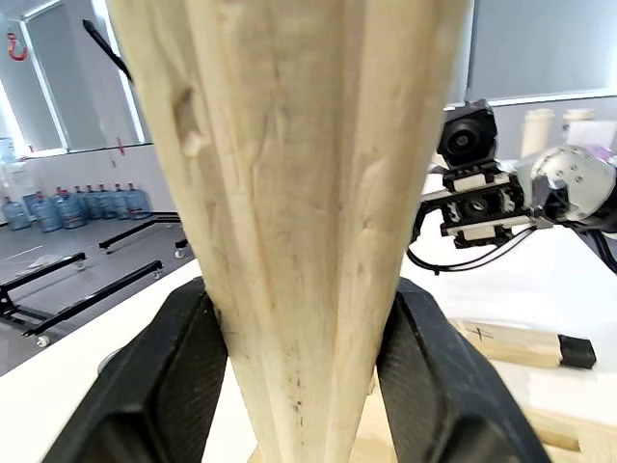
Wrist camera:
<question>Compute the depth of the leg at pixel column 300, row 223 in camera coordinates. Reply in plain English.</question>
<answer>The leg at pixel column 300, row 223 has a depth from the camera of 5.9 cm.</answer>
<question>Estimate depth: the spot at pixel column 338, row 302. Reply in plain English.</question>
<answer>The camera is separated from the spot at pixel column 338, row 302 by 6.8 cm.</answer>
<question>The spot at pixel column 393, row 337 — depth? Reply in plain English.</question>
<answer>The estimated depth of the spot at pixel column 393, row 337 from the camera is 7.7 cm.</answer>
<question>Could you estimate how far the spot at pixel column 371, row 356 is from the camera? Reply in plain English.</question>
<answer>The distance between the lens and the spot at pixel column 371, row 356 is 7.6 cm.</answer>
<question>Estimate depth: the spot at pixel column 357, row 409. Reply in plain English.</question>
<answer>The spot at pixel column 357, row 409 is at a depth of 8.7 cm.</answer>
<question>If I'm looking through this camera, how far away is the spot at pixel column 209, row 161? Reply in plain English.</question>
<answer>The spot at pixel column 209, row 161 lies at roughly 5.6 cm from the camera.</answer>
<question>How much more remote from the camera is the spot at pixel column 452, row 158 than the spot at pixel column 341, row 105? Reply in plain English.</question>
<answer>The front-to-back separation from the spot at pixel column 341, row 105 back to the spot at pixel column 452, row 158 is 22.3 cm.</answer>
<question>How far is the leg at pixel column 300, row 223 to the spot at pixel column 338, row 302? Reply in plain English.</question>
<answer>The distance from the leg at pixel column 300, row 223 to the spot at pixel column 338, row 302 is 2.2 cm.</answer>
